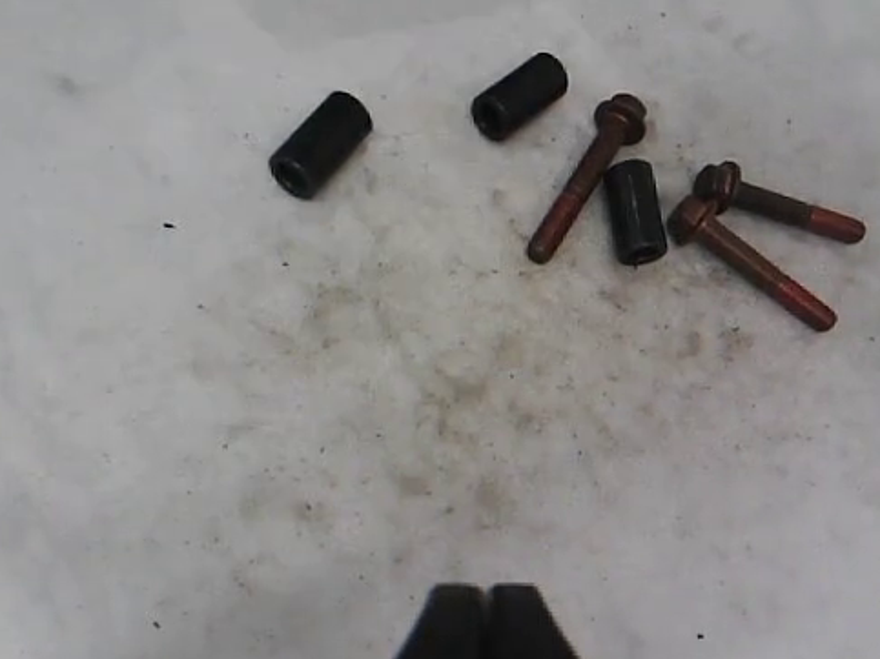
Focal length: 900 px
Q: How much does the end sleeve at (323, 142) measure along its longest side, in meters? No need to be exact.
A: 0.04m
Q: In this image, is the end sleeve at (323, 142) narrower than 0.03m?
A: Yep
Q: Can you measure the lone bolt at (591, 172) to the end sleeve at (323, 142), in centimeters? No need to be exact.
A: 10cm
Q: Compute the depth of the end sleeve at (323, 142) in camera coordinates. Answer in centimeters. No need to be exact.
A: 29cm
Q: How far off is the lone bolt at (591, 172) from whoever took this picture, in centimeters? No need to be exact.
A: 32cm
